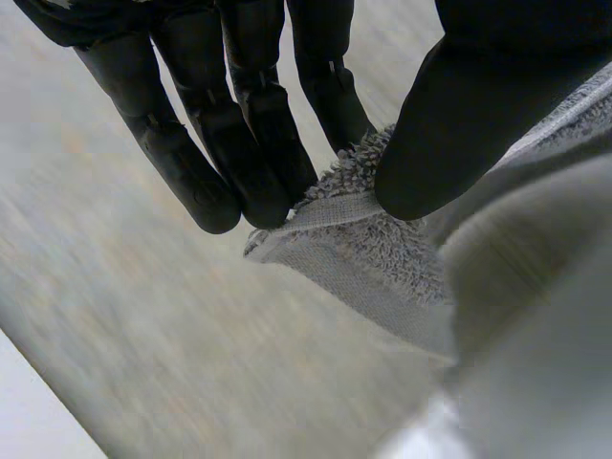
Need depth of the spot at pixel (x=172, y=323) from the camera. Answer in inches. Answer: about 18.5in
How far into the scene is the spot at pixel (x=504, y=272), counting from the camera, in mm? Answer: about 483mm
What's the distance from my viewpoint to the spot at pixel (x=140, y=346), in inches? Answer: about 18.5in
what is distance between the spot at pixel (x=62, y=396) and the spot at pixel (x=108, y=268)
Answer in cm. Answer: about 16.7cm
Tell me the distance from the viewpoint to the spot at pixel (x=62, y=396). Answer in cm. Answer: about 46.4cm
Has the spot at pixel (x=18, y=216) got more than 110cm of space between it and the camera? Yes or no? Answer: no
